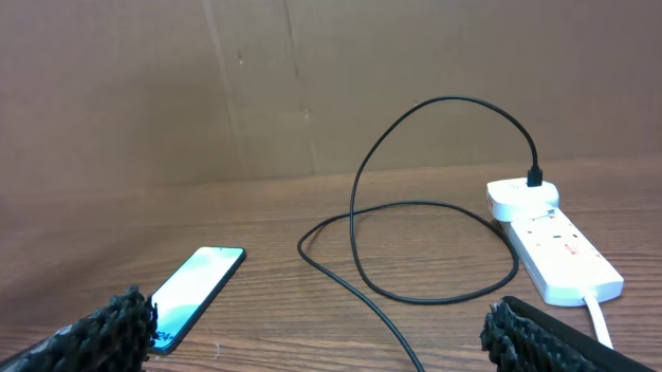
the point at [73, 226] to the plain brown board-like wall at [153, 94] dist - 11 inches.
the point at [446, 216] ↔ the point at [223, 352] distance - 12 inches.
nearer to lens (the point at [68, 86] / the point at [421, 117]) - The point at [421, 117].
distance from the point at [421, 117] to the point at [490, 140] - 5 inches.
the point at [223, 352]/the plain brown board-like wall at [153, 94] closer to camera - The point at [223, 352].
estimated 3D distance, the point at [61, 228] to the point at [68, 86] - 11 inches.
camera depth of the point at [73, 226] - 24 inches.
